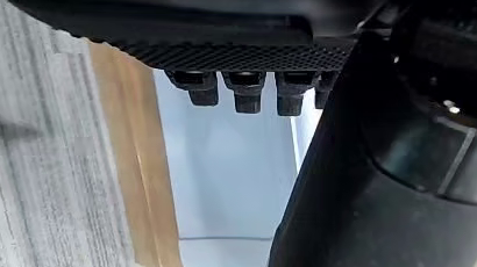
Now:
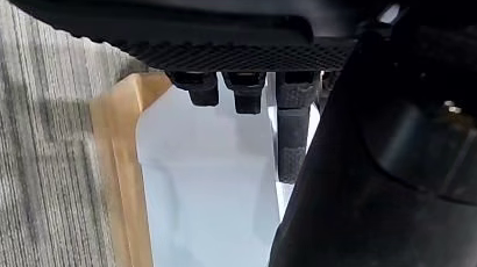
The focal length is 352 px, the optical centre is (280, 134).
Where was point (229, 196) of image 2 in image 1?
hidden
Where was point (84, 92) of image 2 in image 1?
hidden
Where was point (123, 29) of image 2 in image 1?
on the gripper
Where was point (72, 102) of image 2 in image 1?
hidden
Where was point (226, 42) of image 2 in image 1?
on the gripper
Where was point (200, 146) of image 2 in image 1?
hidden
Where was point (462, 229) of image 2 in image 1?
on the gripper
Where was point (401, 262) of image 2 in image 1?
on the gripper
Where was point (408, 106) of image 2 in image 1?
on the gripper
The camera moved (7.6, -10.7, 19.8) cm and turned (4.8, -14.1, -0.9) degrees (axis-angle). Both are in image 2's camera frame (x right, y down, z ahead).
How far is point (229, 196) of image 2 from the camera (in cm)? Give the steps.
Same point in image 1: hidden, so can't triangulate
Depth by eye: about 29.1 cm
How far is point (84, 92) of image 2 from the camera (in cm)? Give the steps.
Same point in image 1: hidden, so can't triangulate
Depth by eye: about 54.1 cm
